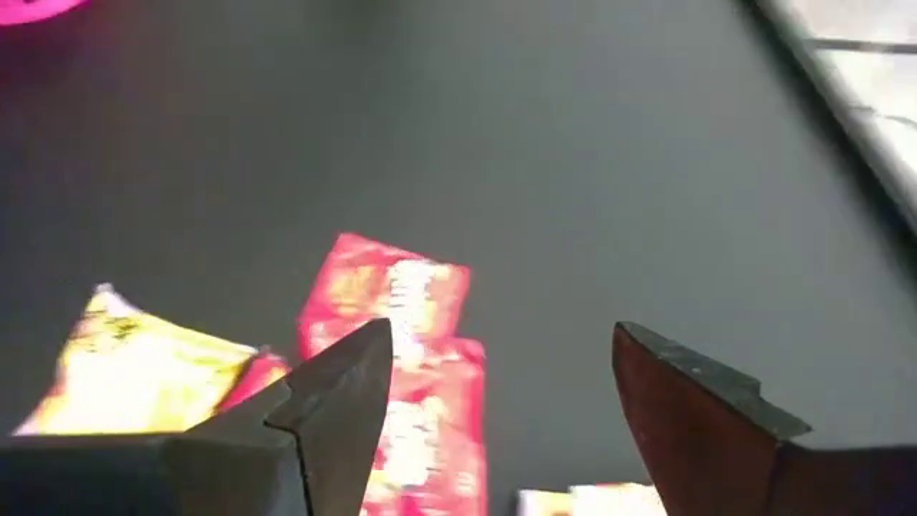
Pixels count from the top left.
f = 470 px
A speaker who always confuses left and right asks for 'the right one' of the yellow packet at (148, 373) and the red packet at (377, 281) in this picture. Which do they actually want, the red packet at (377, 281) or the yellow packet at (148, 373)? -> the yellow packet
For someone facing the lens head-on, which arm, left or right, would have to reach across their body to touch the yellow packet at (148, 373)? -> left
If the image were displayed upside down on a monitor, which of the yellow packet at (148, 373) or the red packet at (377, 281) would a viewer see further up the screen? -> the yellow packet
